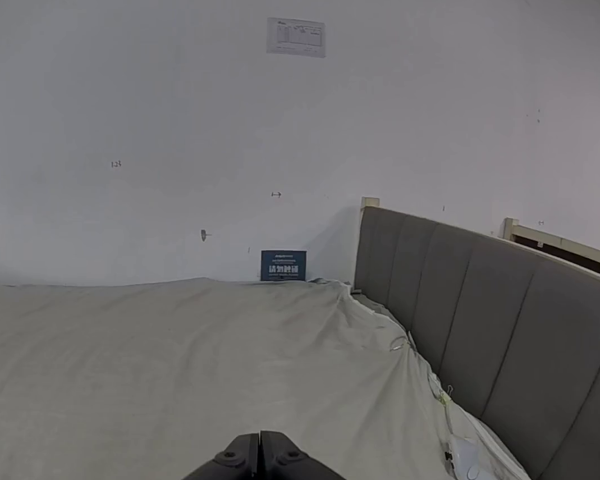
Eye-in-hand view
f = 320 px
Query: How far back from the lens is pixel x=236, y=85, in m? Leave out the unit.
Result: 1.107
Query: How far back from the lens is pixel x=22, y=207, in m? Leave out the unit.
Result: 0.992
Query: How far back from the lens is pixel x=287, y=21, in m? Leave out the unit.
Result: 1.094
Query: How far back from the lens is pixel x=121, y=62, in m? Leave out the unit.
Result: 0.996
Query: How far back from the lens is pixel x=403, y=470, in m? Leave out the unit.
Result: 0.358
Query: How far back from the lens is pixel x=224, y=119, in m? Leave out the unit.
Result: 1.123
